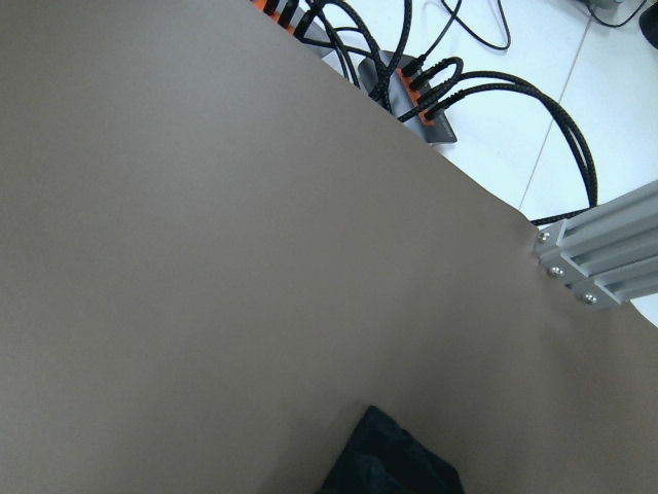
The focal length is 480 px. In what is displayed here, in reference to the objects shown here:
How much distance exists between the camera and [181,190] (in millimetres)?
269

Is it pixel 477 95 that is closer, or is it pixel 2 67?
pixel 2 67

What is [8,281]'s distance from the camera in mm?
225

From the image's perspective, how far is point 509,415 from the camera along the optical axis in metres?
0.30

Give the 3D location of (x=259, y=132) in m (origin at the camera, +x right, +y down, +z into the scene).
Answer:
(-0.044, -0.073, 0.298)

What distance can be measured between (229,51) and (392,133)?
121mm

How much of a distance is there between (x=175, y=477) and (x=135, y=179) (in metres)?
0.15

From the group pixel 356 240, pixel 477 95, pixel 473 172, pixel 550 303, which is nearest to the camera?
pixel 356 240

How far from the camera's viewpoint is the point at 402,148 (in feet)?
1.10

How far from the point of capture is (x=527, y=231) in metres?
0.35

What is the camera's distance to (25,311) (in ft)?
0.74

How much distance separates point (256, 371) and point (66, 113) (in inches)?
6.78

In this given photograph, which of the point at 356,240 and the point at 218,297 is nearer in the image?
the point at 218,297

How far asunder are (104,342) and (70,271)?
3.9 centimetres

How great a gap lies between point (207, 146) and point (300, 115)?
6.7 cm

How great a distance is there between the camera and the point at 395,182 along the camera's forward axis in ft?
1.07

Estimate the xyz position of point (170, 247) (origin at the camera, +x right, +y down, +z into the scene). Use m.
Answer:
(-0.086, -0.001, 0.258)

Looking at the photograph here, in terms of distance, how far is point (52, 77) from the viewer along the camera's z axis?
0.26m

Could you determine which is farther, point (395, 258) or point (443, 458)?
point (395, 258)

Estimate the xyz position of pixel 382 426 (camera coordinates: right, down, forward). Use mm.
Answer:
(30, 98, 265)

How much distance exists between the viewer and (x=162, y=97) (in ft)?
0.92

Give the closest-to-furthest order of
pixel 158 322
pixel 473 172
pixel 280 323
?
pixel 158 322, pixel 280 323, pixel 473 172

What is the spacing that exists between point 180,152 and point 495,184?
0.32 meters
